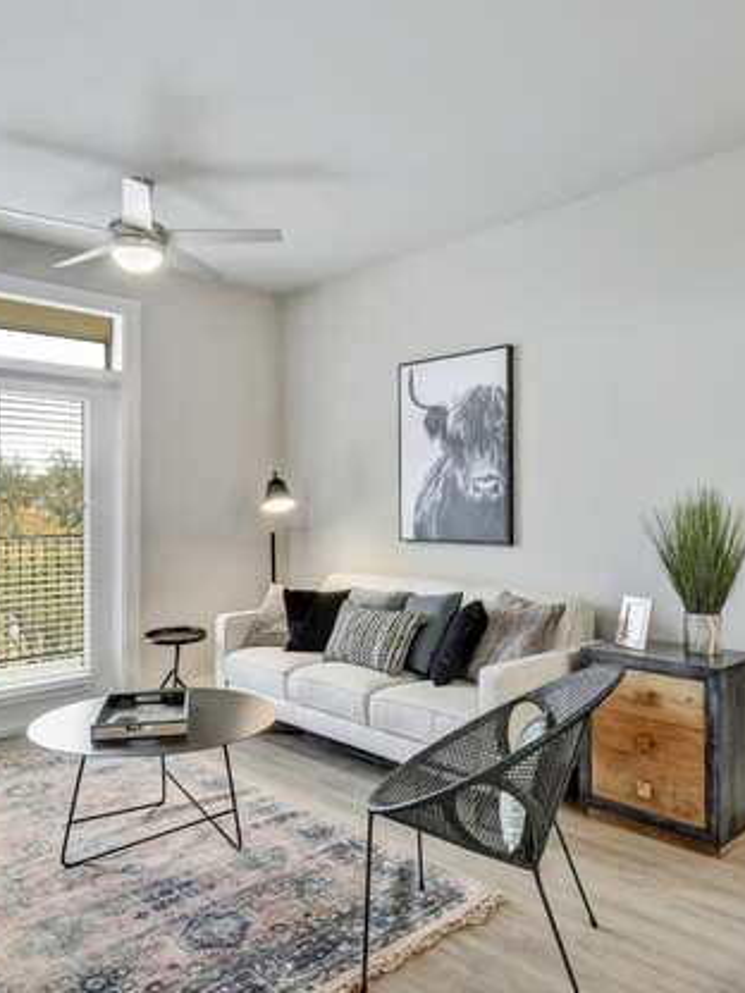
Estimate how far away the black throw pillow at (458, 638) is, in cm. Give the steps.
Edges: (478, 600), (440, 686)
Physical size: about 41.8 cm
Size in pixels = sqrt((478 - 440)^2 + (686 - 600)^2) = 94 px
Focal length: about 790 px
Distance from the camera = focal length * physical size / size in pixels = 790 * 41.8 / 94 = 351.3 cm
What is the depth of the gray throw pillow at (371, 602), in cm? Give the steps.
Edges: (343, 602), (407, 598)
Physical size: about 33.2 cm
Size in pixels = sqrt((407 - 343)^2 + (602 - 598)^2) = 64 px
Distance from the camera = focal length * physical size / size in pixels = 790 * 33.2 / 64 = 409.8 cm
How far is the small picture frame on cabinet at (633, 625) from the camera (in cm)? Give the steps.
Edges: (637, 595), (629, 648)
Physical size: about 22.0 cm
Size in pixels = sqrt((637 - 629)^2 + (648 - 595)^2) = 54 px
Distance from the camera = focal length * physical size / size in pixels = 790 * 22.0 / 54 = 321.9 cm
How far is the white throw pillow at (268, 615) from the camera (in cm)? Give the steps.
Edges: (271, 583), (271, 646)
Physical size: about 35.0 cm
Size in pixels = 646 - 583 = 63 px
Distance from the camera = focal length * physical size / size in pixels = 790 * 35.0 / 63 = 438.9 cm
